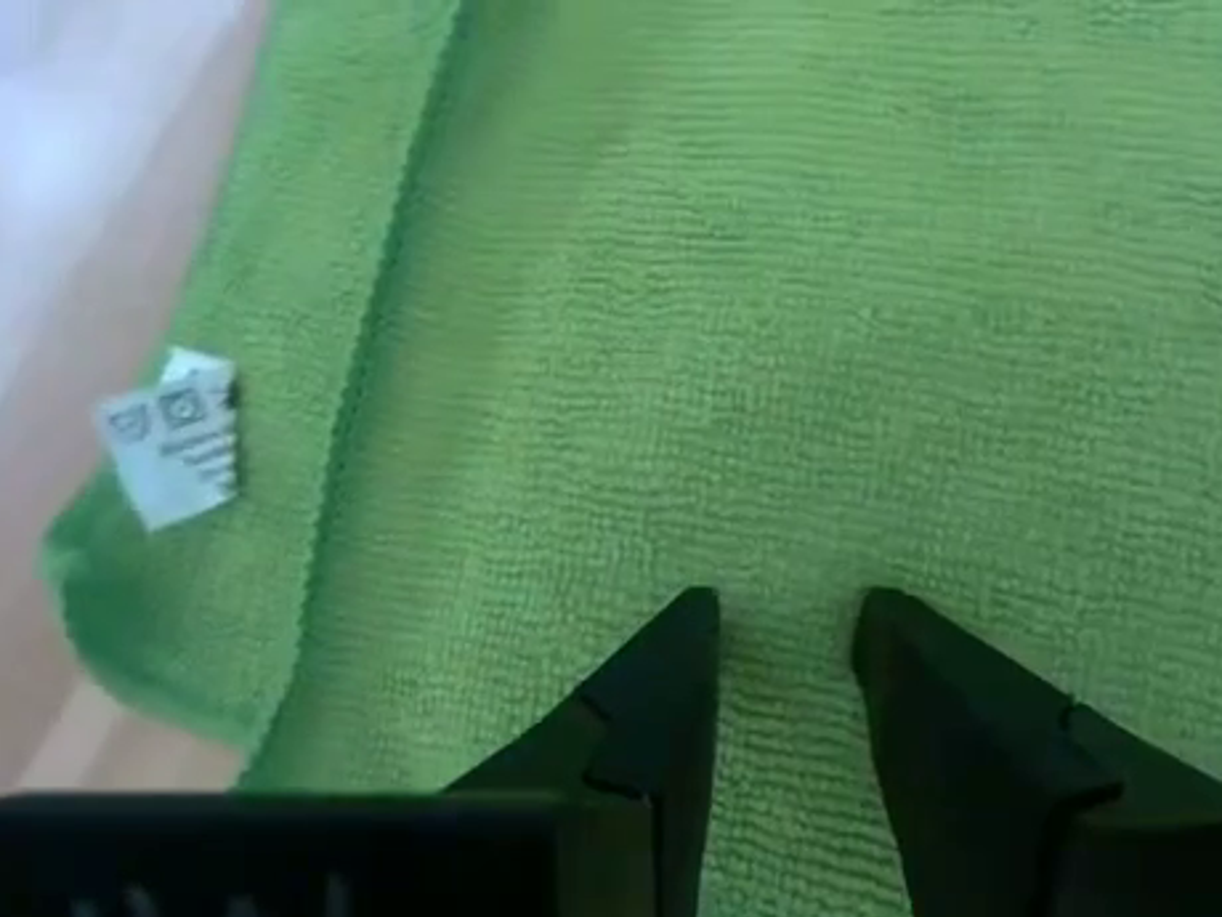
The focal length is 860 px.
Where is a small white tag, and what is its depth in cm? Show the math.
Pixel: (166, 423)
Edge pixels: (160, 383), (211, 509)
Apparent span = √((211 - 160)² + (509 - 383)²) = 136 px
True span ≈ 2.1 cm
Distance = focal length × true span / apparent span = 860 × 2.1 / 136 = 13.3 cm
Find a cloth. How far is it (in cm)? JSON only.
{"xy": [1010, 306], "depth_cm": 11.1}
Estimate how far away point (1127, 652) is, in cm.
10.2
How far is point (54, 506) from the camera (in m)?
0.14
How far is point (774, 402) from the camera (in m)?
0.12
